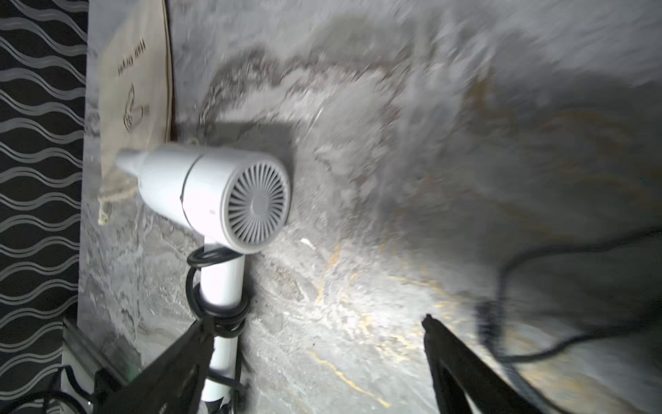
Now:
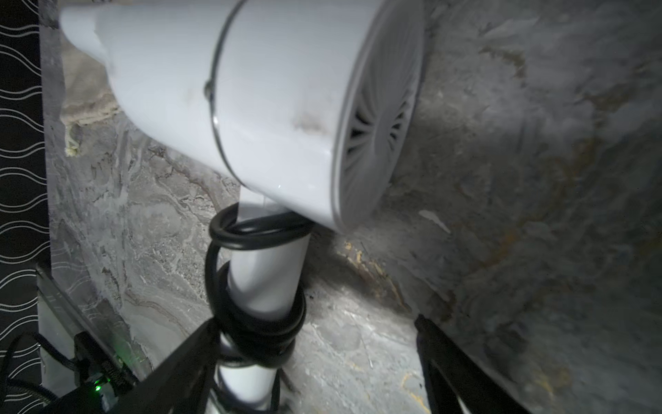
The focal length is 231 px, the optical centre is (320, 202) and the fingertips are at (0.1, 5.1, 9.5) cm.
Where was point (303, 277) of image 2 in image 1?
[250, 287]
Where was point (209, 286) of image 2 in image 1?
[189, 296]
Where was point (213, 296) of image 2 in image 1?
[192, 302]
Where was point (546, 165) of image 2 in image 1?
[345, 211]
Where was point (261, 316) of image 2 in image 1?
[221, 307]
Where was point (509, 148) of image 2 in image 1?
[330, 203]
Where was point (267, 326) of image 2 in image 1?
[224, 312]
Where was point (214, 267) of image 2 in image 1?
[191, 283]
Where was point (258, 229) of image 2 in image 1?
[211, 256]
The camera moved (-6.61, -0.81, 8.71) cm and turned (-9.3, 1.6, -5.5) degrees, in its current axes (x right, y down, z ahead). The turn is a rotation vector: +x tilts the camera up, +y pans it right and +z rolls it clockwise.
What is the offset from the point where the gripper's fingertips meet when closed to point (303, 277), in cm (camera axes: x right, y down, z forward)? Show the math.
Same point in image 1: (250, 287)
Lens distortion: small
Without the rotation = (250, 287) rotated by (9.3, -1.6, 5.5) degrees = (240, 240)
Disparity in x = 240 - 303 = -63 px
Pixels from centre = 240 - 320 = -80 px
Depth = (focal length * move right - pixels from centre * move ahead) / disparity = (231 * (-6.61) - (-80) * 8.71) / (-63) = (-1526.91 - (-696.8)) / (-63) = -830.11 / (-63) = 13.2 cm
Right of the camera: about -1.0 cm
Down from the camera: about 4.0 cm
Offset = (right, down, depth) - fingertips = (-1.0, 4.0, 13.2) - (0.1, 5.1, 9.5) = (-1.1, -1.1, 3.7) cm
Between the fingers? no
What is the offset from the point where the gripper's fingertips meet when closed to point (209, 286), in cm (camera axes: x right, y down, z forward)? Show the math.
Same point in image 1: (189, 296)
Lens distortion: small, but non-square pixels can throw off triangulation
Estimated depth: about 9.5 cm
Right of the camera: about -4.6 cm
Down from the camera: about 3.2 cm
Offset = (right, down, depth) - fingertips = (-4.6, 3.2, 9.5) - (0.1, 5.1, 9.5) = (-4.7, -1.9, 0.0) cm
Between the fingers? maybe
